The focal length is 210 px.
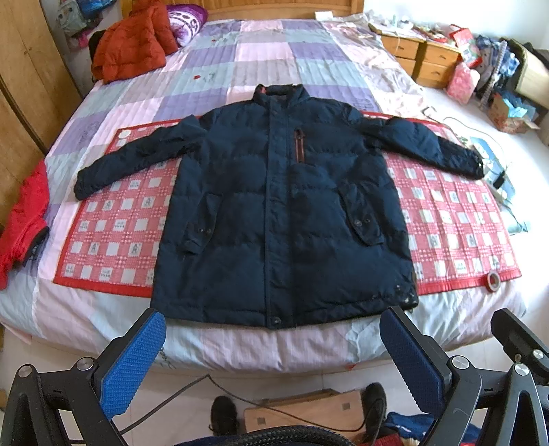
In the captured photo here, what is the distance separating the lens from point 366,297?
34.3 cm

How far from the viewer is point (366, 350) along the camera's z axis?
337 mm

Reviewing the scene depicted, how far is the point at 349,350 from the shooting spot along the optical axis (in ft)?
1.121

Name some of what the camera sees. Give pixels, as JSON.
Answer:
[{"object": "orange puffy coat", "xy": [134, 45]}]
